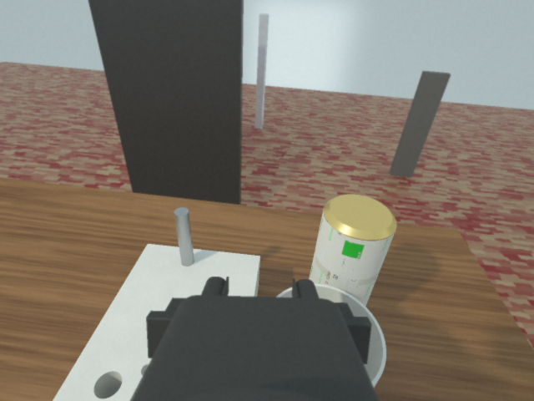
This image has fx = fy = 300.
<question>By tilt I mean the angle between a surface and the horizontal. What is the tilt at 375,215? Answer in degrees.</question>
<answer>0 deg</answer>
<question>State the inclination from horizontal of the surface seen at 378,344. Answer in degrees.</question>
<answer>88 deg</answer>
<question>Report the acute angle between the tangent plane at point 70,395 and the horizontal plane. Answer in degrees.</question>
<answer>0 deg</answer>
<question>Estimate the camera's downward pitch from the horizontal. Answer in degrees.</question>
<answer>35 deg</answer>
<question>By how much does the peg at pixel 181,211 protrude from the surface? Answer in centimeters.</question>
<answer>6 cm</answer>
